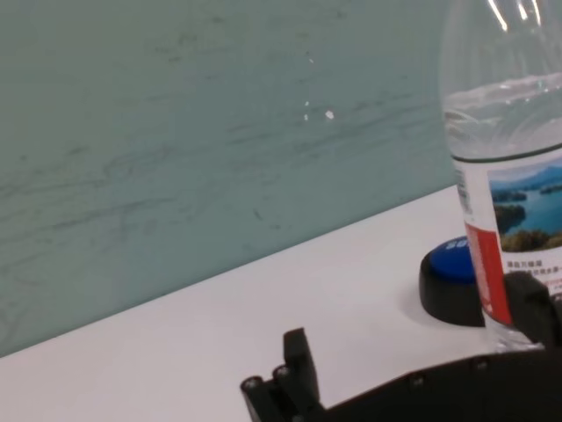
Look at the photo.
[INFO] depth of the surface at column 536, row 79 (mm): 229
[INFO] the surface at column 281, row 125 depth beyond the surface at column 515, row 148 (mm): 308
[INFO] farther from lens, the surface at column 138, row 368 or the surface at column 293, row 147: surface at column 293, row 147
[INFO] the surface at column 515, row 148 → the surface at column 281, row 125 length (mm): 333
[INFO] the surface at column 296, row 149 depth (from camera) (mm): 554
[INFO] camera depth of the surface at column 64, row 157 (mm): 483
